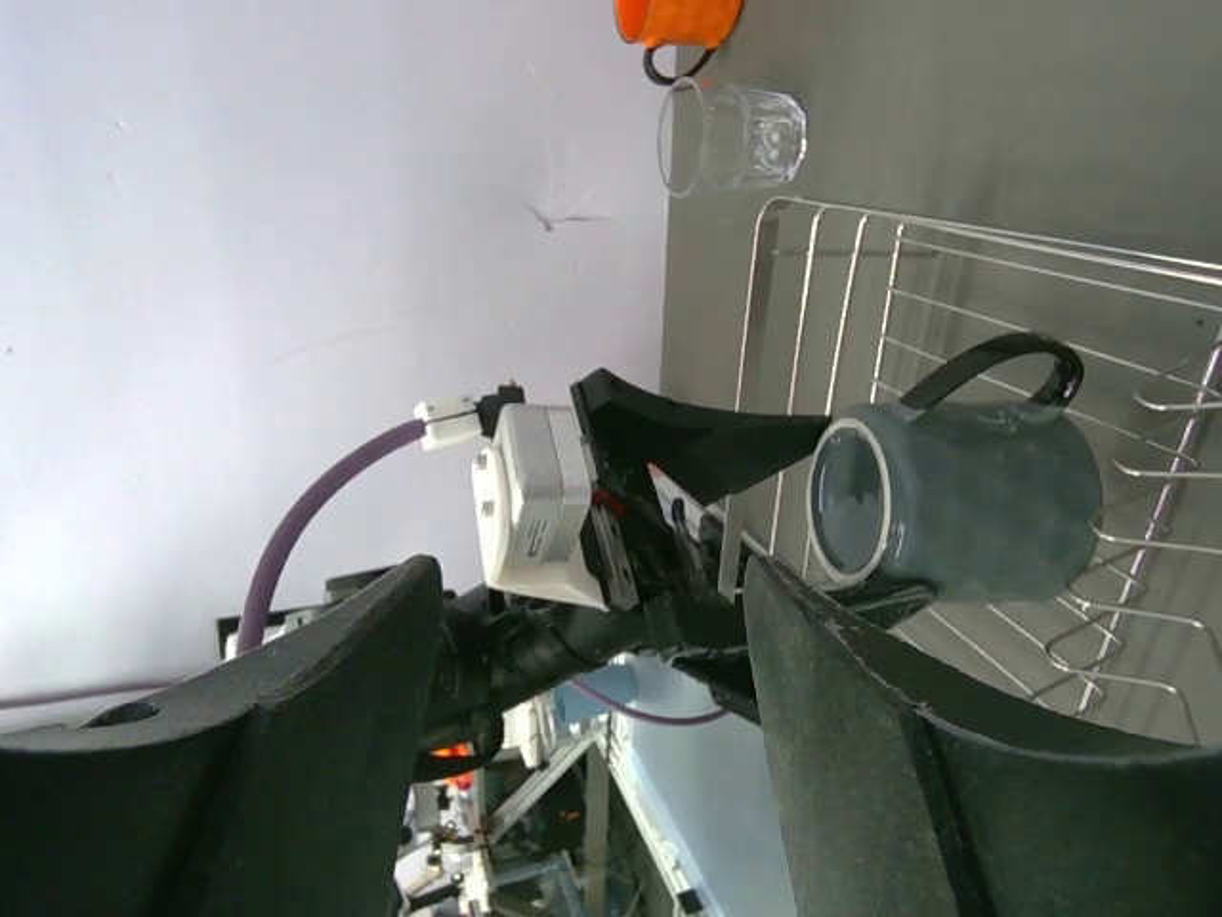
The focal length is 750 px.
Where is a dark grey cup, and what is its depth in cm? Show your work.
Pixel: (969, 501)
Edges: (954, 358), (954, 600)
Size in the image = 600 - 358 = 242 px
Physical size ~ 9.5 cm
Distance = focal length * physical size / size in the image = 750 * 9.5 / 242 = 29.4 cm
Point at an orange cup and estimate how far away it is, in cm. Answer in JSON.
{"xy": [694, 29], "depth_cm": 61.7}
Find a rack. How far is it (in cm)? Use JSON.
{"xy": [863, 297], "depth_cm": 51.6}
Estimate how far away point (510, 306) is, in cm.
84.8
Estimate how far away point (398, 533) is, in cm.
90.4
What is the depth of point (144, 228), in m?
0.70
